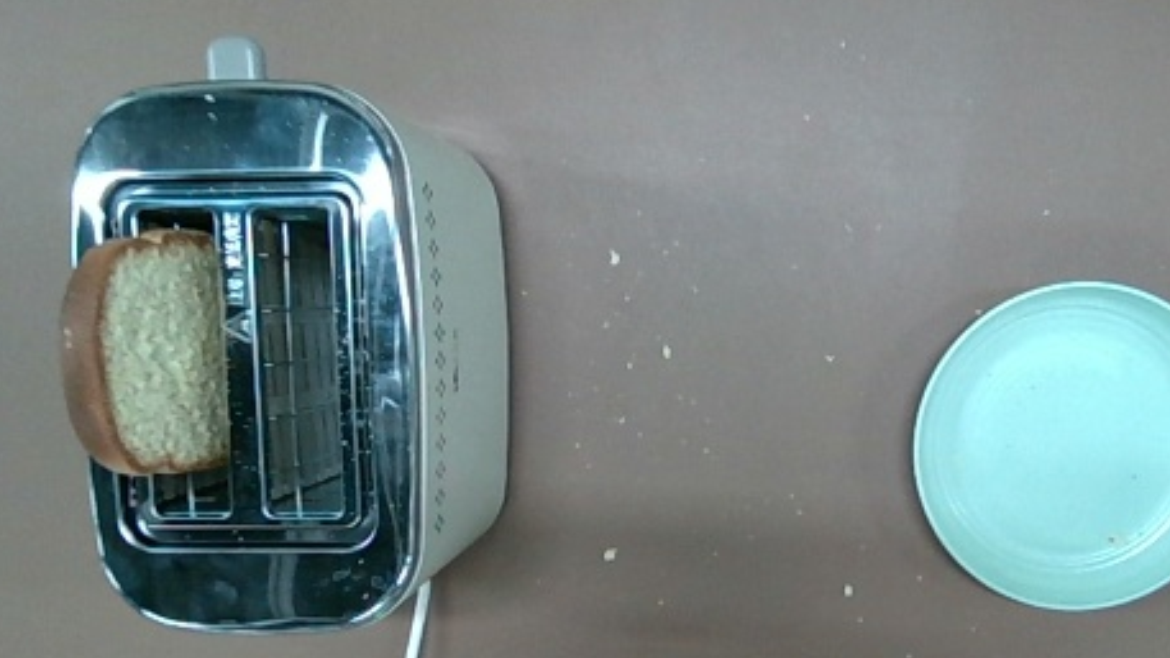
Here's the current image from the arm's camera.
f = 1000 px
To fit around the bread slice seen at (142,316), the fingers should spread 7.0 cm.
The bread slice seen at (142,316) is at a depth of 41.0 cm.
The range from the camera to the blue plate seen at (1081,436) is 60.0 cm.
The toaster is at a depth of 42.7 cm.
